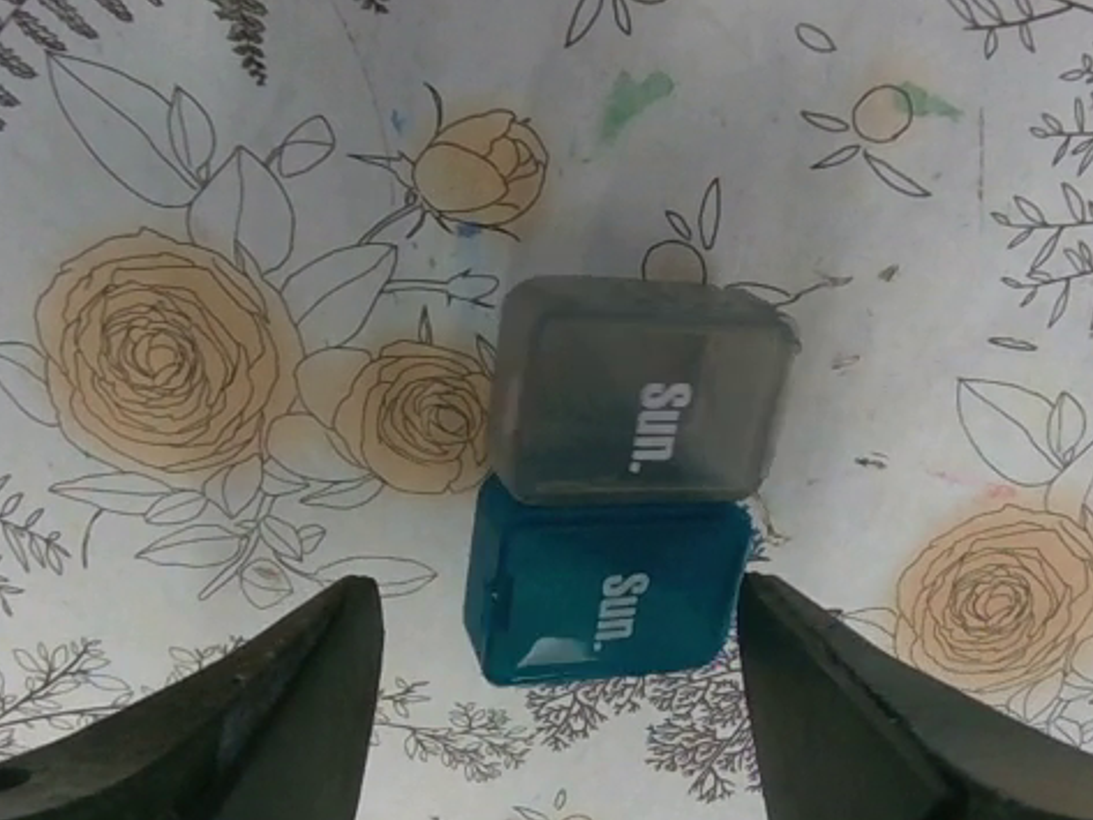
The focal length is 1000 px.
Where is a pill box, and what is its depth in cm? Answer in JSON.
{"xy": [638, 368], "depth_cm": 12.6}
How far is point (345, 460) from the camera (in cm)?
16.2
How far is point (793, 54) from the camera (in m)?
0.138
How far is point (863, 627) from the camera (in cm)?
17.9
